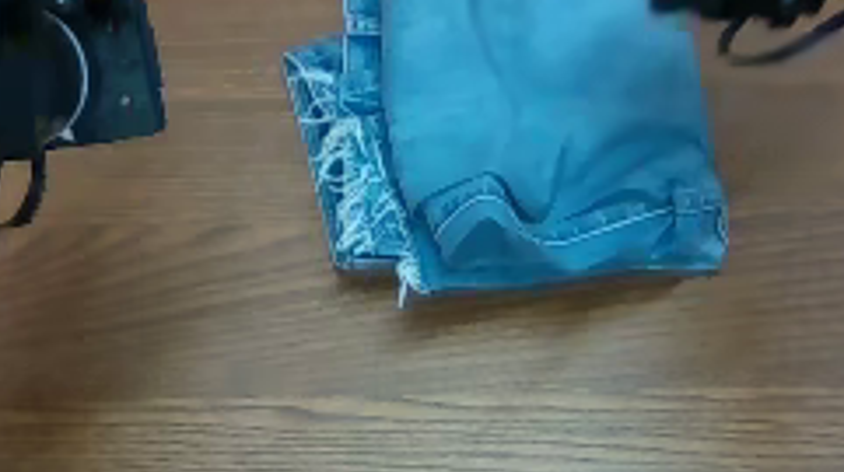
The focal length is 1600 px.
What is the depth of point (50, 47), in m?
0.647
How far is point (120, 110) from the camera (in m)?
0.703
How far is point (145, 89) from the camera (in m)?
0.700
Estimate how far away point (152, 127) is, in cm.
70.3
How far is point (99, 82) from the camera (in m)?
0.699
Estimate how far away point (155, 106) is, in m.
0.701
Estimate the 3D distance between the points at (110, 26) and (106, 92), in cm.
2.8
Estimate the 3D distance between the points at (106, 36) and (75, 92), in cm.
4.1
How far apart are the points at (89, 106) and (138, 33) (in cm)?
3.8
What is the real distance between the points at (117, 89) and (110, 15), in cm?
3.1
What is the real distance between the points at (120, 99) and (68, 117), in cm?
3.5
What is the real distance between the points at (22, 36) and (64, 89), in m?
0.036
